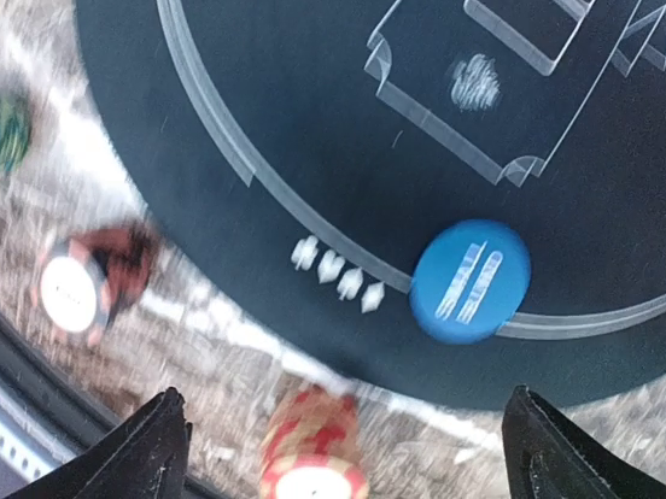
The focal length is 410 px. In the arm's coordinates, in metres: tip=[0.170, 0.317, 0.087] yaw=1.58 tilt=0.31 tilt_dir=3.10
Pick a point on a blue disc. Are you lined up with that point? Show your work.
Blue disc: at (472, 273)
Where the gripper would land: (344, 314)
Gap right in the picture ~ 0.051 m
Gap up in the picture ~ 0.018 m
Picture right, in the arm's axes = (cos(yaw), sin(yaw)) = (cos(1.58), sin(1.58)) = (-0.009, 1.000)
Picture up, in the arm's axes = (-sin(yaw), cos(yaw)) = (-1.000, -0.009)
Move = gap right * picture right + gap up * picture up = 0.051 * (-0.009, 1.000) + 0.018 * (-1.000, -0.009) = (-0.018, 0.051) m
Target = tip + move = (0.170, 0.317) + (-0.018, 0.051) = (0.152, 0.368) m
Distance to move = sqrt((-0.018)**2 + 0.051**2) = 0.054 m
Lined up (within 0.02 m)? 0.054 >= 0.02, so no
